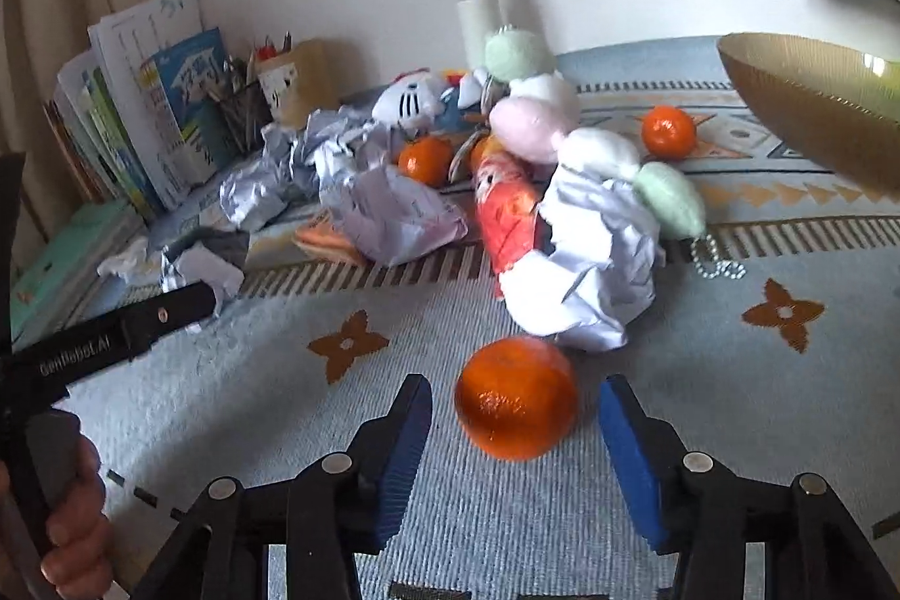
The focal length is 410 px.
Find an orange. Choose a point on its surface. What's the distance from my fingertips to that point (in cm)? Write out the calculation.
Where the fingertips would meet: at (513, 391), depth ≈ 12.9 cm
Orange: at (516, 407), depth ≈ 11.0 cm
Forward = object depth - fingertip depth = 11.0 - 12.9 = -1.9 cm
Right of the fingertips ≈ 0.1 cm
Down from the fingertips ≈ -0.1 cm
Straight-line distance = √(forward² + right² + down²) = √((-1.9)² + 0.1² + (-0.1)²) = 1.9 cm
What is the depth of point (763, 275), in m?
0.167
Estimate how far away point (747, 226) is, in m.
0.195
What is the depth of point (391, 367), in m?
0.166
